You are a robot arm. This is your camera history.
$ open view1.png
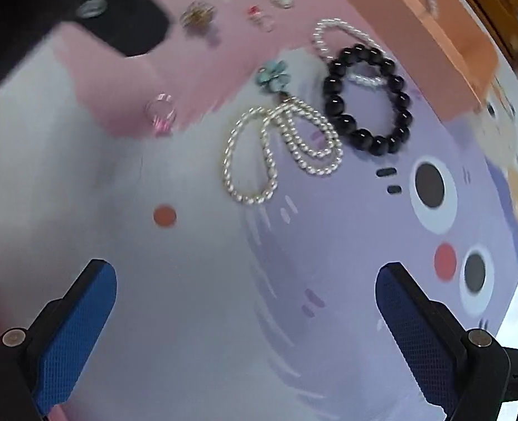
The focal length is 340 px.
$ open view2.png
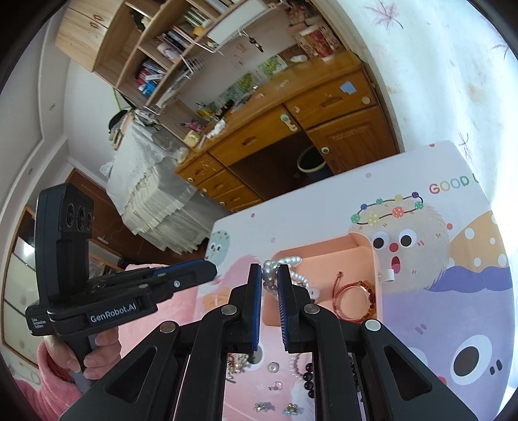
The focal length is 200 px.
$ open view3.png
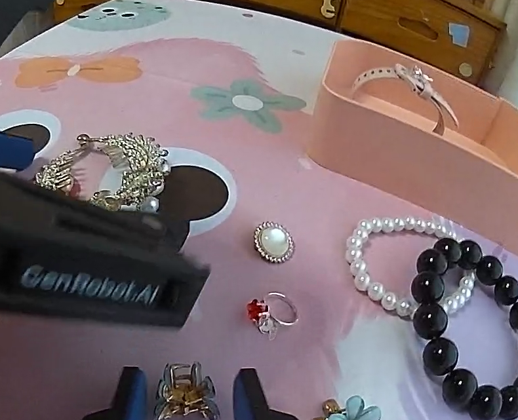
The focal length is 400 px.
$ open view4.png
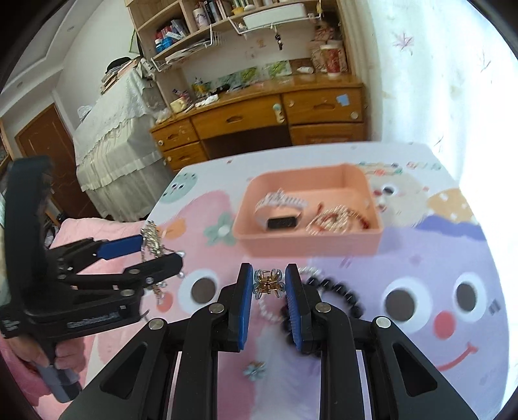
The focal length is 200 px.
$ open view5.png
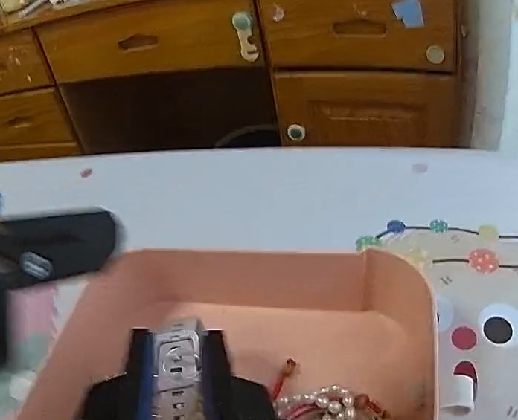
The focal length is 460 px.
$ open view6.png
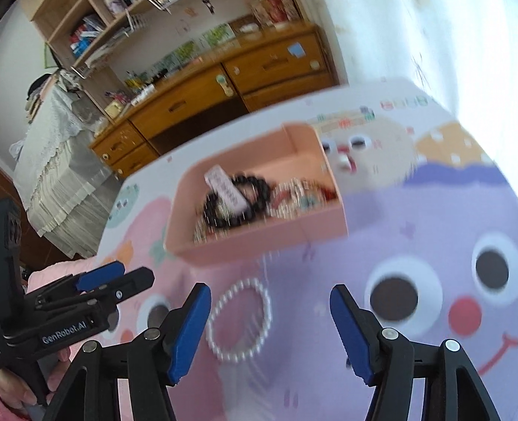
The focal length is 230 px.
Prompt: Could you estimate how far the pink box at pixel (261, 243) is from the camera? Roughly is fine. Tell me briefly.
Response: About 200 millimeters.

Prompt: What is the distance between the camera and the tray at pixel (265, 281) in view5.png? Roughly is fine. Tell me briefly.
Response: Around 246 millimeters.

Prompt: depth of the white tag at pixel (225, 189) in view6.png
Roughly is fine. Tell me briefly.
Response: Roughly 220 millimeters from the viewpoint.

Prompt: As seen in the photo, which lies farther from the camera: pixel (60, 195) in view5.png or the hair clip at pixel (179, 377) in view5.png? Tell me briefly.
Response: Pixel (60, 195) in view5.png, it's more distant.

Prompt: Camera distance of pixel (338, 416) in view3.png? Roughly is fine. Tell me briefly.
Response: The camera is 117 millimeters from pixel (338, 416) in view3.png.

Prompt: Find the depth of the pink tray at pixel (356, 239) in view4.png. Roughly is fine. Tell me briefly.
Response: About 202 millimeters from the camera.

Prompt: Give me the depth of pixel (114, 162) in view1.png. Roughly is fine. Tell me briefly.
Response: It's 179 millimeters away.

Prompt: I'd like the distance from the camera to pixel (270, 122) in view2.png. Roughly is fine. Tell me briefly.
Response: Around 772 millimeters.

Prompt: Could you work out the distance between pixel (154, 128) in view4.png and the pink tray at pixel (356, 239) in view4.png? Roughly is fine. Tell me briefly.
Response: Best guess: 1248 millimeters.

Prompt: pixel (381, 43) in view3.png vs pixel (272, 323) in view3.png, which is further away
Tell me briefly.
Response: My answer is pixel (381, 43) in view3.png.

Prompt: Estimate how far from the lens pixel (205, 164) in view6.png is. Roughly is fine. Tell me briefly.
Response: 288 millimeters or so.

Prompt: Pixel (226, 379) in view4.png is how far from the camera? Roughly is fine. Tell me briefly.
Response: Close to 165 millimeters.

